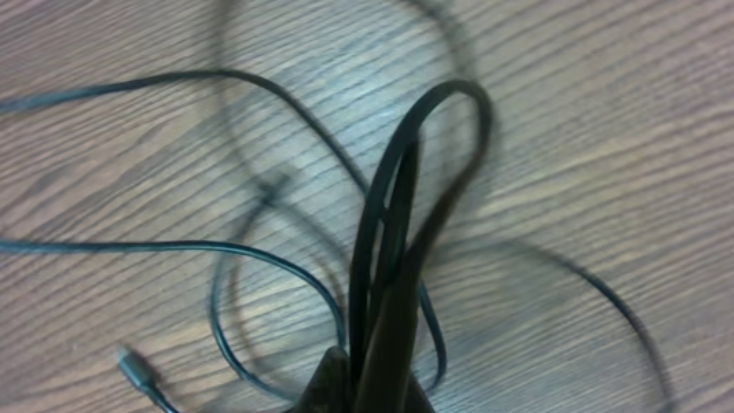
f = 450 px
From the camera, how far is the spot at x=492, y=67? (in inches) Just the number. 10.5
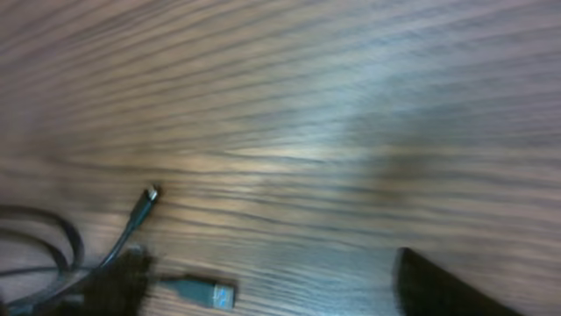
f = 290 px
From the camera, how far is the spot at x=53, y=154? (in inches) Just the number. 8.4
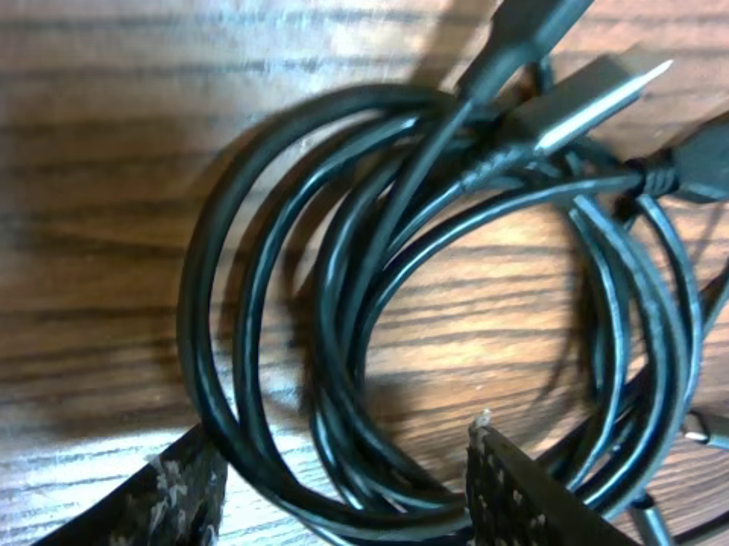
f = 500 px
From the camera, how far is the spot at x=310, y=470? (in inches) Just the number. 4.5
